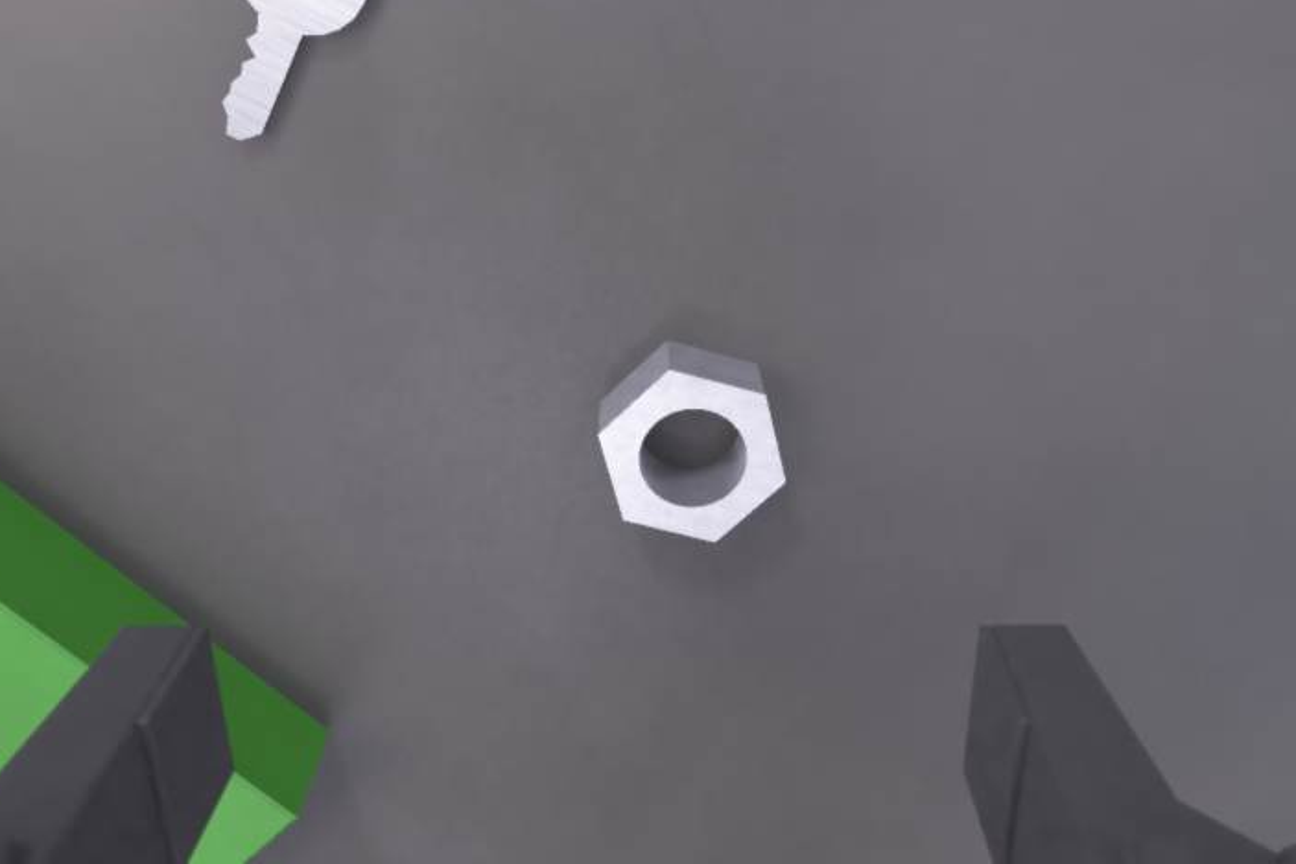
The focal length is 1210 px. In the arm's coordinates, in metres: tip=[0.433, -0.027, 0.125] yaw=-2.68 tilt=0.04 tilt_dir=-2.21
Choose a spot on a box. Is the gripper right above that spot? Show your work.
Box: pixel (21, 642)
Spot straight below the gripper: (609, 382)
Gap right in the picture: about -0.109 m
Gap up in the picture: about -0.038 m
Picture right, in the arm's axes = (cos(yaw), sin(yaw)) = (cos(-2.68), sin(-2.68)) = (-0.895, -0.445)
Picture up, in the arm's axes = (-sin(yaw), cos(yaw)) = (0.445, -0.895)
Move = gap right * picture right + gap up * picture up = -0.109 * (-0.895, -0.445) + (-0.038) * (0.445, -0.895) = (0.081, 0.083) m
Target = tip + move = (0.433, -0.027) + (0.081, 0.083) = (0.514, 0.056) m
Distance to move = sqrt(0.081^2 + 0.083^2) = 0.116 m
Lined up (within 0.02 m)? 0.116 >= 0.02, so no
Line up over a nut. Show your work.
Nut: pixel (699, 489)
Spot straight below the gripper: (609, 382)
Gap right in the picture: about 0.018 m
Gap up in the picture: about -0.019 m
Picture right, in the arm's axes = (cos(yaw), sin(yaw)) = (cos(-2.68), sin(-2.68)) = (-0.895, -0.445)
Picture up, in the arm's axes = (-sin(yaw), cos(yaw)) = (0.445, -0.895)
Move = gap right * picture right + gap up * picture up = 0.018 * (-0.895, -0.445) + (-0.019) * (0.445, -0.895) = (-0.025, 0.009) m
Target = tip + move = (0.433, -0.027) + (-0.025, 0.009) = (0.408, -0.018) m
Distance to move = sqrt((-0.025)^2 + 0.009^2) = 0.027 m
Lined up already (within 0.02 m)? 0.027 >= 0.02, so no
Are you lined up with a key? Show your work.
Key: pixel (284, 39)
Spot straight below the gripper: (609, 382)
Gap right in the picture: about -0.054 m
Gap up in the picture: about 0.066 m
Picture right, in the arm's axes = (cos(yaw), sin(yaw)) = (cos(-2.68), sin(-2.68)) = (-0.895, -0.445)
Picture up, in the arm's axes = (-sin(yaw), cos(yaw)) = (0.445, -0.895)
Move = gap right * picture right + gap up * picture up = -0.054 * (-0.895, -0.445) + 0.066 * (0.445, -0.895) = (0.078, -0.035) m
Target = tip + move = (0.433, -0.027) + (0.078, -0.035) = (0.511, -0.062) m
Distance to move = sqrt(0.078^2 + (-0.035)^2) = 0.085 m
Lined up (within 0.02 m)? 0.085 >= 0.02, so no
